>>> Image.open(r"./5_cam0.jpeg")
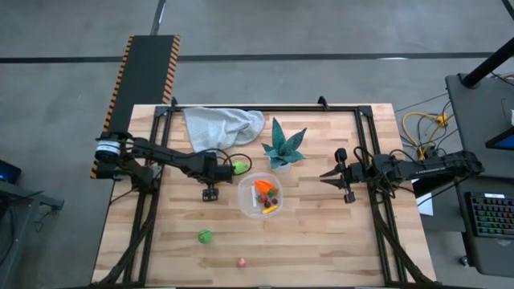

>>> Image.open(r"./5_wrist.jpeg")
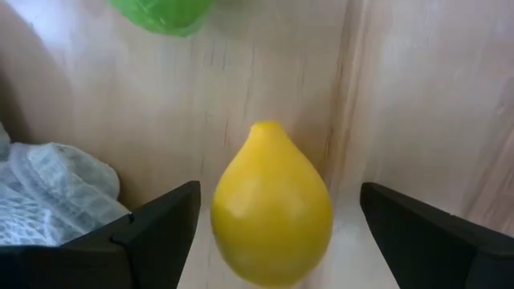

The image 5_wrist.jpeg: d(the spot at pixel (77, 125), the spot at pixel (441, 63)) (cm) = 18.3
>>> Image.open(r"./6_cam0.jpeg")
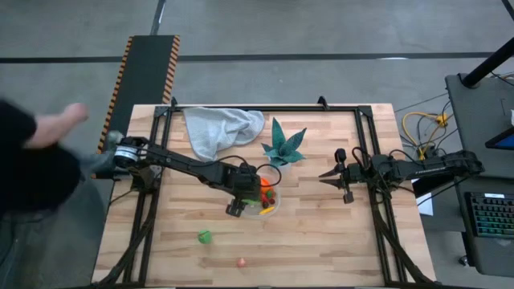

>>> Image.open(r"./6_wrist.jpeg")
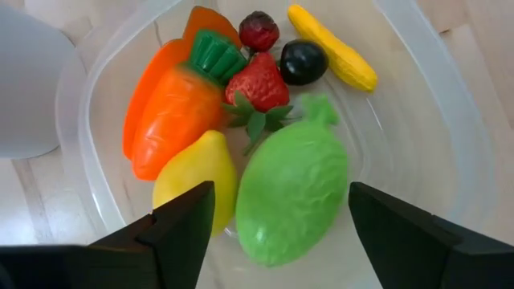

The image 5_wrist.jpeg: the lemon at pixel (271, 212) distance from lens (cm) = 8.8
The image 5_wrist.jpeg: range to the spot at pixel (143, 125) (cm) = 13.8
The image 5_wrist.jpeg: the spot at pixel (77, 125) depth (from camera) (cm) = 14.5
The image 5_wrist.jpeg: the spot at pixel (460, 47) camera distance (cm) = 10.4
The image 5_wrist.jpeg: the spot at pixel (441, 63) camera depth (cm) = 10.7
